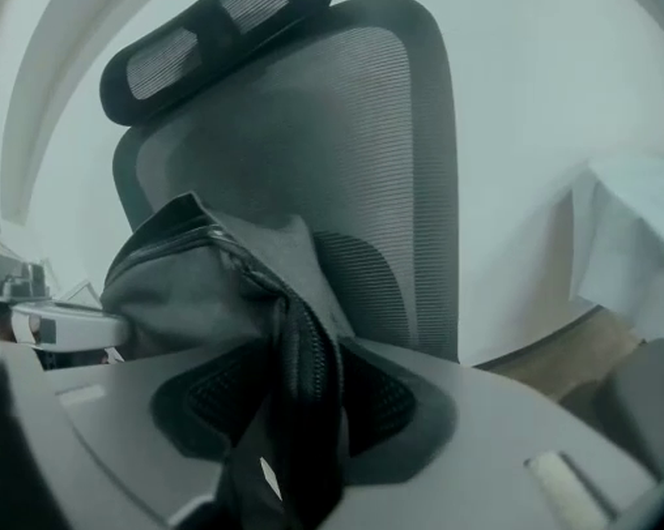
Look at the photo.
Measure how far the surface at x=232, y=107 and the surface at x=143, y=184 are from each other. The distance is about 224 millimeters.
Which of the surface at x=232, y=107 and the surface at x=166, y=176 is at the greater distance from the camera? That would be the surface at x=166, y=176.
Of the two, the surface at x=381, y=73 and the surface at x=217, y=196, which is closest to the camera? Closer: the surface at x=381, y=73
